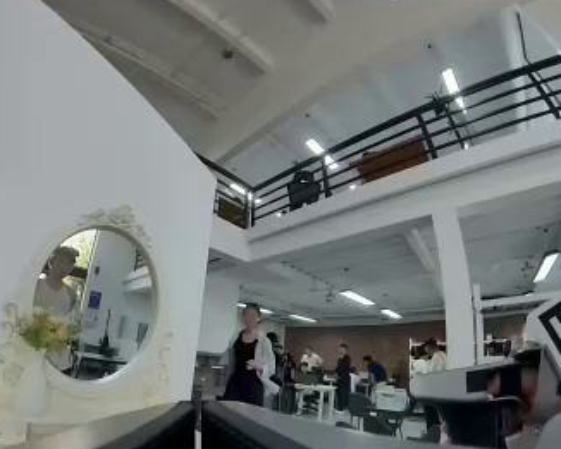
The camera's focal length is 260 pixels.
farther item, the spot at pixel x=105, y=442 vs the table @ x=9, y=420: table @ x=9, y=420
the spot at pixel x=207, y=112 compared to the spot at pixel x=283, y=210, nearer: spot at pixel x=283, y=210
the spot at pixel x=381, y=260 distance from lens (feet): 13.7
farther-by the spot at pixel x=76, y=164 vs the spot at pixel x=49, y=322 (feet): 1.0
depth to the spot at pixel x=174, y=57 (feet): 14.4
